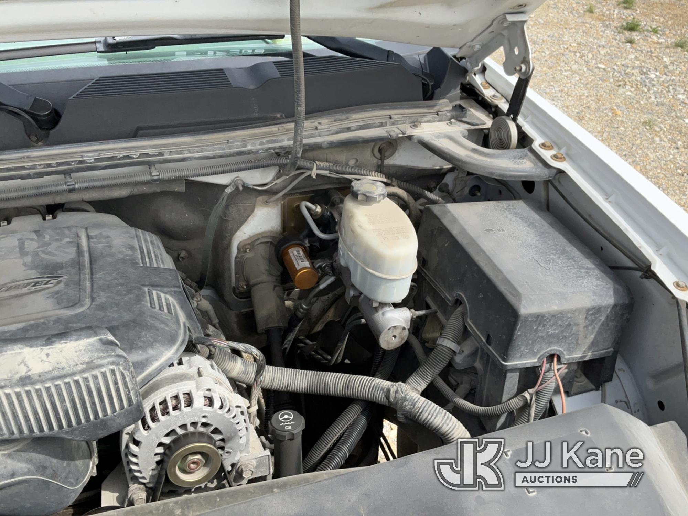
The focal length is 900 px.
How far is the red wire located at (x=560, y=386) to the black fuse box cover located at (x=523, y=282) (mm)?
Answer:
145 millimetres.
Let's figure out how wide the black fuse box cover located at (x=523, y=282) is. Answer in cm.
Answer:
19.6 centimetres.
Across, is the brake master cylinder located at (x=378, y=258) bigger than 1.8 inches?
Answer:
Yes.
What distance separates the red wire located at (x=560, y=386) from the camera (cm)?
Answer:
118.4 centimetres.
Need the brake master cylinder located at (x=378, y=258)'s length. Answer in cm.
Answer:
24.0 centimetres.
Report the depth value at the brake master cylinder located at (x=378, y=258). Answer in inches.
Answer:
47.8 inches.
